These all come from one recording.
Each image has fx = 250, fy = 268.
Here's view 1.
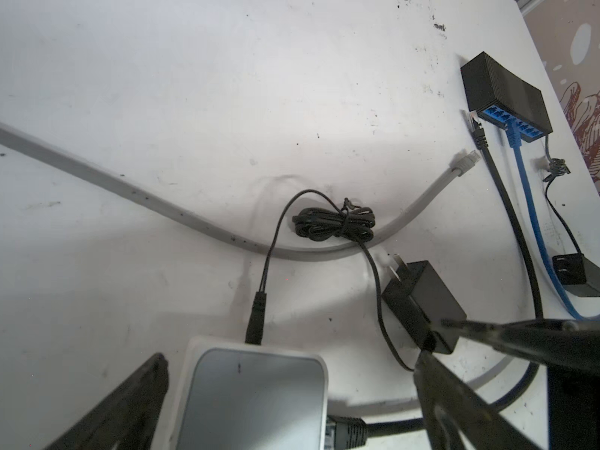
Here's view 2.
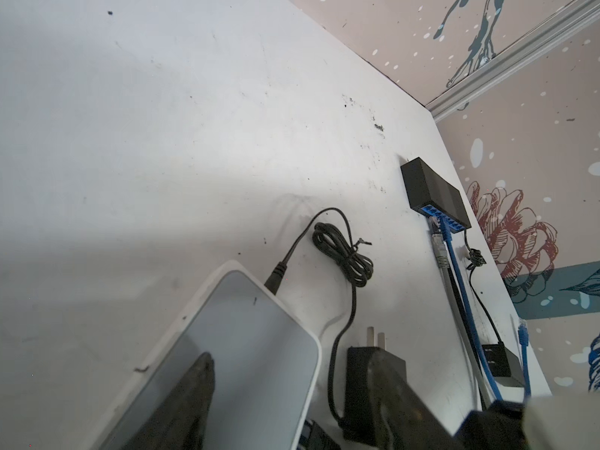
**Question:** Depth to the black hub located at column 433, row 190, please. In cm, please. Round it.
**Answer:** 35 cm

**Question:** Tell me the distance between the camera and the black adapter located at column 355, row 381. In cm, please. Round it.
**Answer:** 16 cm

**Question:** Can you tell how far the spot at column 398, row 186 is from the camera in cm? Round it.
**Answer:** 35 cm

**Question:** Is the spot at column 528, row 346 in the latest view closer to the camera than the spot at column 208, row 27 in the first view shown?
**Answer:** no

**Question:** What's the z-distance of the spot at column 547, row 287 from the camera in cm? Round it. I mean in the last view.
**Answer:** 55 cm

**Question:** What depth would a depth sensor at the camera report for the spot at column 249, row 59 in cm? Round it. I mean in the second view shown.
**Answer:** 22 cm

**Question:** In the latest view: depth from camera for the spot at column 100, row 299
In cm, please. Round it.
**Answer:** 10 cm

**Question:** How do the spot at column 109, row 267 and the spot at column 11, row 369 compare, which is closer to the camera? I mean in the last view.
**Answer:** the spot at column 11, row 369

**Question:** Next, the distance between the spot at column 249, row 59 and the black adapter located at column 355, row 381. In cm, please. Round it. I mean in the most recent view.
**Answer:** 25 cm

